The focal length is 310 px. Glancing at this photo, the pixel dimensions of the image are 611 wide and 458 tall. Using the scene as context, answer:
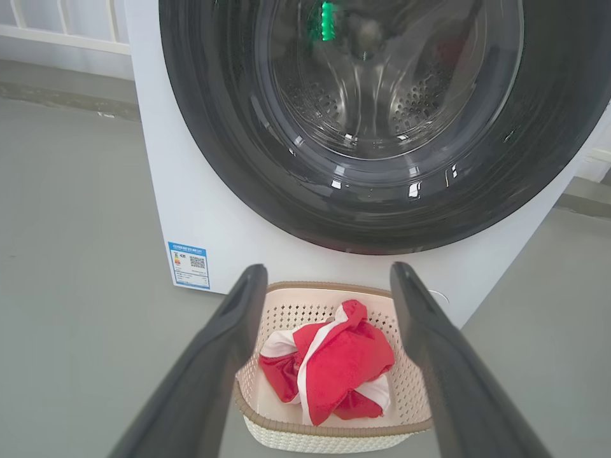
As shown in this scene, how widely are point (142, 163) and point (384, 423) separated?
0.98m

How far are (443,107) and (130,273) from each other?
2.209ft

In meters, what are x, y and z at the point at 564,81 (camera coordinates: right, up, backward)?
(0.271, 0.154, -0.292)

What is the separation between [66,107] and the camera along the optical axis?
1.21m

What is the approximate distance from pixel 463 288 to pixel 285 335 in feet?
1.07

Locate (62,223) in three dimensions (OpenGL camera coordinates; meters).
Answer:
(-0.589, 0.013, -0.774)

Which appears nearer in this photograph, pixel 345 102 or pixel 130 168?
pixel 345 102

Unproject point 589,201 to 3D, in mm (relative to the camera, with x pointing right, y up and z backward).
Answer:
(1178, 111, -1171)

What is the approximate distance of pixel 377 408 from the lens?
1.468ft

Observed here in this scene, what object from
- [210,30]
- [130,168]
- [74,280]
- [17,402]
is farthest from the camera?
[130,168]

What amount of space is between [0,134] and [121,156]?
442mm

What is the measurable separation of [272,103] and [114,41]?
3.374 ft

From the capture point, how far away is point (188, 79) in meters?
0.36

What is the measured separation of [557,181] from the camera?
399 millimetres

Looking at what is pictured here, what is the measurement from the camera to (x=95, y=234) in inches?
29.82

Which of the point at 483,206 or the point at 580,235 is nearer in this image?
the point at 483,206

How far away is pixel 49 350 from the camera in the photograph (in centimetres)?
53.1

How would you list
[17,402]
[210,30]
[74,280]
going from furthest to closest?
1. [74,280]
2. [17,402]
3. [210,30]

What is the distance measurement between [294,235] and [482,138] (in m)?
0.29

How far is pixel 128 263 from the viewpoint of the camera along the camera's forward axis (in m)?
0.70

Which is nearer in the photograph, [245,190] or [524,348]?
[245,190]

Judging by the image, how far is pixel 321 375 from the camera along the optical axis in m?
0.41

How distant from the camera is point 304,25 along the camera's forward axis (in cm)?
36.5
